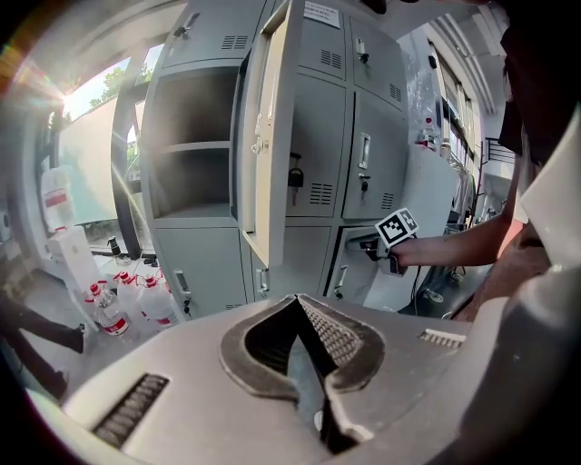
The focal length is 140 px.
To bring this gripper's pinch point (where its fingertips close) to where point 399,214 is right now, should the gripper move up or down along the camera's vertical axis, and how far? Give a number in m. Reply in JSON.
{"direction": "up", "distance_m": 0.089}

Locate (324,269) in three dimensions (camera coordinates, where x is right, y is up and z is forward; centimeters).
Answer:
(12.3, -15.3, 51.3)

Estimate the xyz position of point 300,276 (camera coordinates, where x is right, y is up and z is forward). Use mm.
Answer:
(31, -175, 497)

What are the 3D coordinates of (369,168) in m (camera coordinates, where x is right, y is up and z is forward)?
(0.253, 0.202, 0.393)

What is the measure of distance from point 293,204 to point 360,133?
30.7 centimetres

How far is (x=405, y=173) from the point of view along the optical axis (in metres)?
0.46

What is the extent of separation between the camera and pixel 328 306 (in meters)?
0.08

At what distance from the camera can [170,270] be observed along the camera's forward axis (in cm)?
36.4

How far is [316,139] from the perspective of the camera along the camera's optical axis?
339mm

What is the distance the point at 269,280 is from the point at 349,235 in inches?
13.20

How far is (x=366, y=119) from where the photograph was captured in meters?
0.34

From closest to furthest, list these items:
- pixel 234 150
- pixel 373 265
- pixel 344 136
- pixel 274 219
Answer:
pixel 274 219, pixel 234 150, pixel 344 136, pixel 373 265

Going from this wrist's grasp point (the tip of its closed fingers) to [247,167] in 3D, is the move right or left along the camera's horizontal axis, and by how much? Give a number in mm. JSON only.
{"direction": "left", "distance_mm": 84}

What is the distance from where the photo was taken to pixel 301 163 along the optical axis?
355mm

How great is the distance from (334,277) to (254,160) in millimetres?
513

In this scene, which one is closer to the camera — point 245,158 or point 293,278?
point 245,158

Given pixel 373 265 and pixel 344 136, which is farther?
pixel 373 265

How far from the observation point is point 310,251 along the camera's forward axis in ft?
1.52

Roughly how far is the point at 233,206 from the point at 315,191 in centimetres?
23.4

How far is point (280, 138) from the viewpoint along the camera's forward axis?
4.61 inches

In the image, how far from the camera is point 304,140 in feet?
1.09

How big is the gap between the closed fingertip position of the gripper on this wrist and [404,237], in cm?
28.8

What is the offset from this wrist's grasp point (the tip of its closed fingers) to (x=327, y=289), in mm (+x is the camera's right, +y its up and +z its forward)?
(143, -207, 454)

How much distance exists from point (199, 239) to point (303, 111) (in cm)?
46.8

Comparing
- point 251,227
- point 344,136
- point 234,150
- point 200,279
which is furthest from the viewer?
point 200,279

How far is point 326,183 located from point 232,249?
1.137 feet

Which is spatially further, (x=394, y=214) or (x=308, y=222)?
(x=308, y=222)
